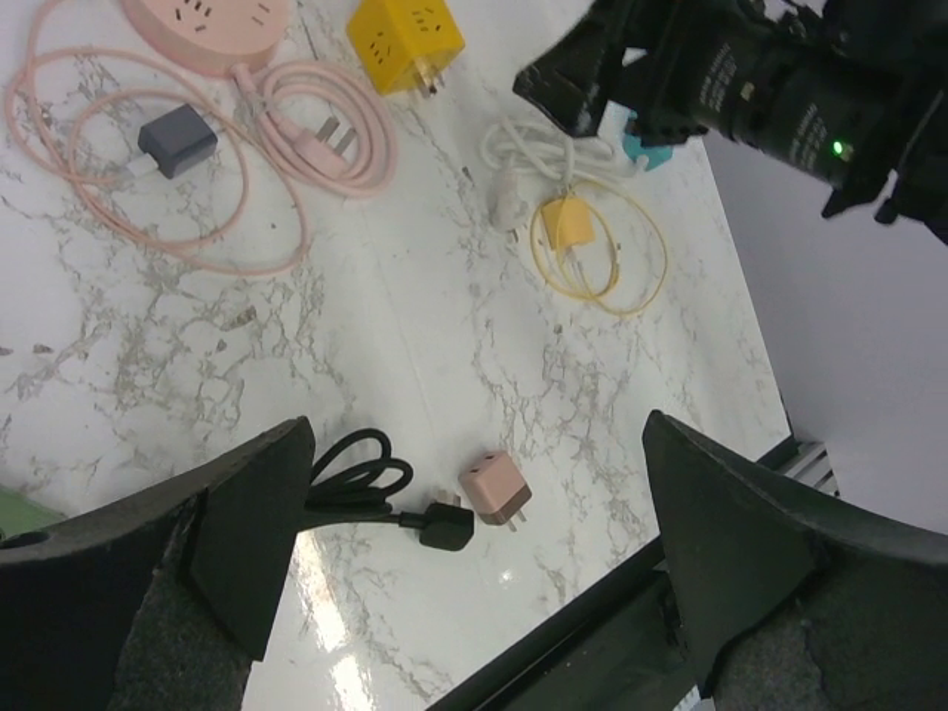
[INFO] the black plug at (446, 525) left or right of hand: left
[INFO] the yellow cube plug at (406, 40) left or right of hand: left
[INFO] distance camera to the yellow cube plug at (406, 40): 42.3 centimetres
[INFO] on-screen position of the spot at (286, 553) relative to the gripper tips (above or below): below
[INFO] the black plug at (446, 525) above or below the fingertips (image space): below
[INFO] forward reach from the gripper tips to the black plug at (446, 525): 8.9 centimetres
